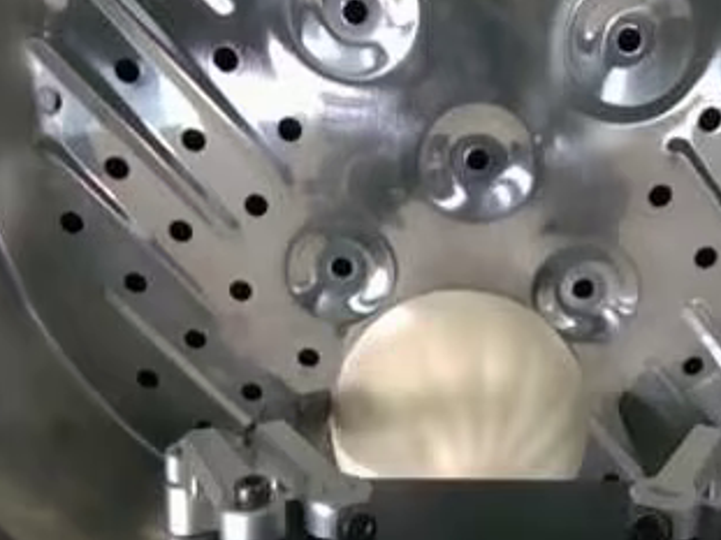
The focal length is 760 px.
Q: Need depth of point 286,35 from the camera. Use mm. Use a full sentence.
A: Seen from the camera, point 286,35 lies at a depth of 202 mm.
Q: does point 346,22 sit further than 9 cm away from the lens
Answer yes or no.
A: yes
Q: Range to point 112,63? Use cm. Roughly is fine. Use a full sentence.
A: The depth of point 112,63 is 21 cm.
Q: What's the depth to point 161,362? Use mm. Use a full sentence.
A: In this image, the depth of point 161,362 is roughly 250 mm.
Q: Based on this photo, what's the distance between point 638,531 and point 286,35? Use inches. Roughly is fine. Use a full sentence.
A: The vector from point 638,531 to point 286,35 has a length of 6 in.
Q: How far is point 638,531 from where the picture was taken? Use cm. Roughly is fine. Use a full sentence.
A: Point 638,531 appears at a camera distance of 15 cm.
